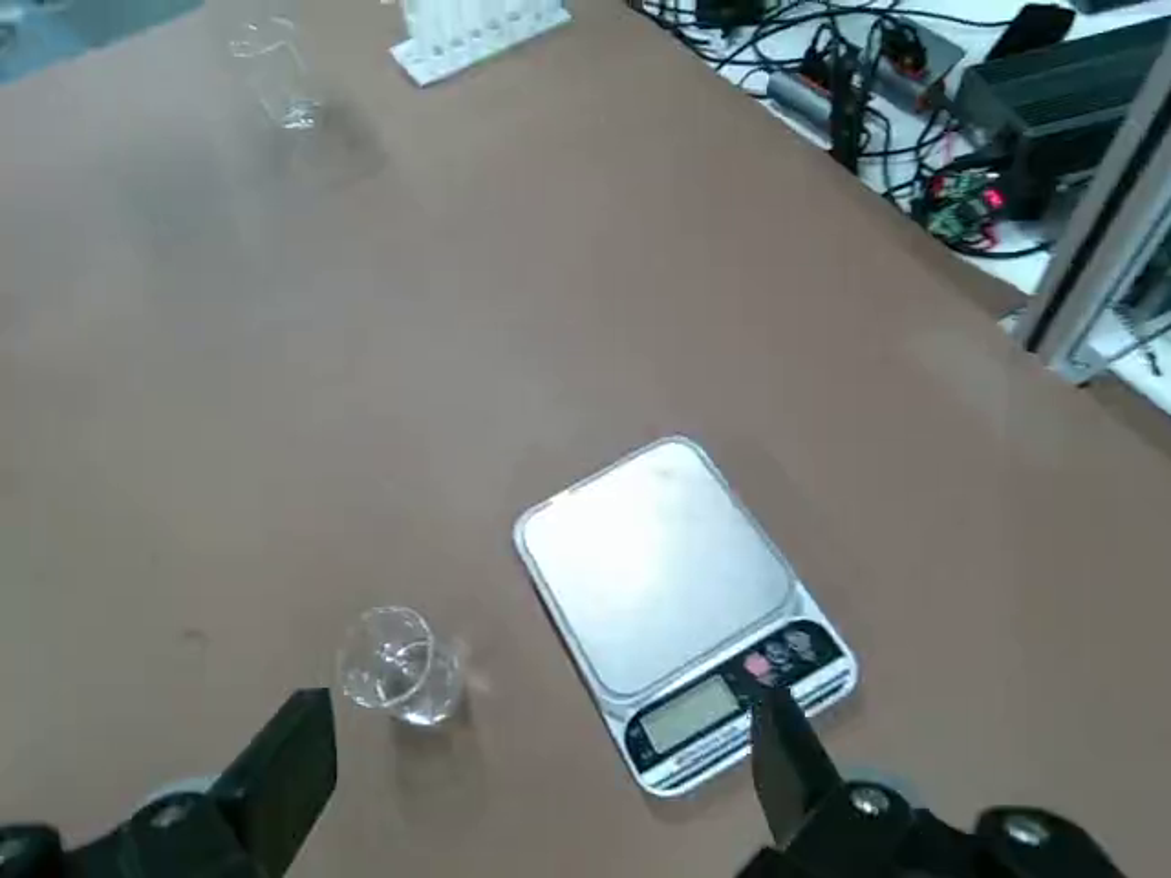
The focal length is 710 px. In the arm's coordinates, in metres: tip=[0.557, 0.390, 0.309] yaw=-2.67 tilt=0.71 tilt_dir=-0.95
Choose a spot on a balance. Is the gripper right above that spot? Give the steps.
Balance: pixel (681, 611)
Going straight down, the gripper lands at: (647, 825)
Offset right in the image: about 0.030 m
Offset up in the image: about 0.113 m
Image right, in the arm's axes = (cos(yaw), sin(yaw)) = (cos(-2.67), sin(-2.67)) = (-0.891, -0.454)
Image up, in the arm's axes = (-sin(yaw), cos(yaw)) = (0.454, -0.891)
Move = offset right * image right + offset up * image up = 0.030 * (-0.891, -0.454) + 0.113 * (0.454, -0.891) = (0.025, -0.114) m
New position = tip + move = (0.557, 0.390) + (0.025, -0.114) = (0.582, 0.276) m
Length of the move = sqrt(0.025^2 + (-0.114)^2) = 0.117 m
Lined up (within 0.02 m)? 0.117 >= 0.02, so no
